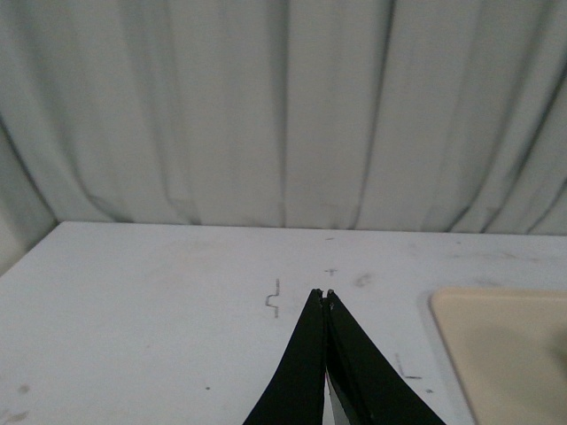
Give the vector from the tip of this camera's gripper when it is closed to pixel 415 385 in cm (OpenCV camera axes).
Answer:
(12.6, 15.0, 25.7)

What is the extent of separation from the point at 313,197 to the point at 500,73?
0.29m

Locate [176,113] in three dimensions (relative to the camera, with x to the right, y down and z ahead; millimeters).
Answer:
(-146, -143, 484)

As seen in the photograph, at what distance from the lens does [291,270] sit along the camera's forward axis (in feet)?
1.70

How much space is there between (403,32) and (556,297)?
39.5cm

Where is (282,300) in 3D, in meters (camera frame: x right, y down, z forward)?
(-0.001, 0.109, 0.467)

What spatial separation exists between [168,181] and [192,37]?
21.9 cm

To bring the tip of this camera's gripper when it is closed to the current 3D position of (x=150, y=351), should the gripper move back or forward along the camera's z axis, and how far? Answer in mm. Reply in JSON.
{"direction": "forward", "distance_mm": 296}

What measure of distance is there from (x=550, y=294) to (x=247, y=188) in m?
0.44

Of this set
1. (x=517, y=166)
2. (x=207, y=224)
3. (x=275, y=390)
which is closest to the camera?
(x=275, y=390)

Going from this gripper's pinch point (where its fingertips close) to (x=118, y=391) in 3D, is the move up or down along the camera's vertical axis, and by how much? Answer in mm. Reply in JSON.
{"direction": "down", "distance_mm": 155}

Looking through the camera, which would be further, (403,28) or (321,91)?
(321,91)

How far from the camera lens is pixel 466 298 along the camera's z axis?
0.47 m

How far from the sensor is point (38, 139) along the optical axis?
1.675ft

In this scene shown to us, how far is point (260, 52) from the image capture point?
16.95 inches

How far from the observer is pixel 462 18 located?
1.312 feet

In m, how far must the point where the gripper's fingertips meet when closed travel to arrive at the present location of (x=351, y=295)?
0.39

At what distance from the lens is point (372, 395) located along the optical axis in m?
0.06

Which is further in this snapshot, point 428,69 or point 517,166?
point 517,166

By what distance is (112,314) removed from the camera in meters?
0.45

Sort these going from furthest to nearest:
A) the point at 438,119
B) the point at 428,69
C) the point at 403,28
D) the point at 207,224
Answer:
the point at 207,224 > the point at 438,119 > the point at 428,69 > the point at 403,28

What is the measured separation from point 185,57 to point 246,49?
0.248 ft

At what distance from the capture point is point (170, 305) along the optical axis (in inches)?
18.13

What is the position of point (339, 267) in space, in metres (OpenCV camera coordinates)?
(0.084, 0.074, 0.523)

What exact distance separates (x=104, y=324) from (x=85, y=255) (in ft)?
0.55

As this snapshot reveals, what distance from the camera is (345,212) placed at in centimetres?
57.3
